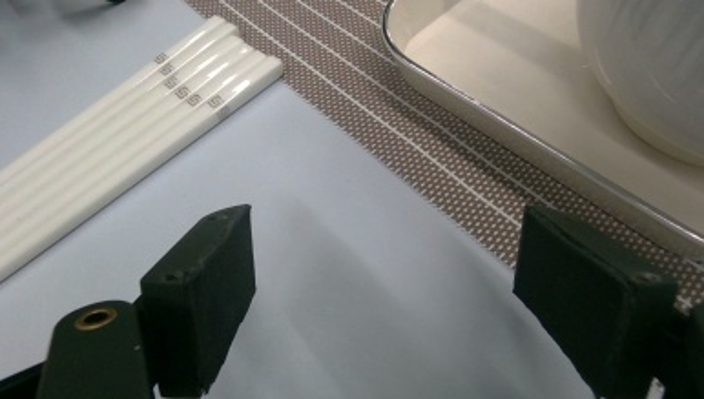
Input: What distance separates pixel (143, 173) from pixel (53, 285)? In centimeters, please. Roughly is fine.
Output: roughly 4cm
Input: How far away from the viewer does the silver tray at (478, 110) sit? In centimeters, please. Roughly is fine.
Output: Somewhere near 12cm.
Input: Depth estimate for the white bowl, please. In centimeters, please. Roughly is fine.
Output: Close to 9cm.
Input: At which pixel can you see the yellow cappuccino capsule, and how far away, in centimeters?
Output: I can't find the yellow cappuccino capsule in this picture.
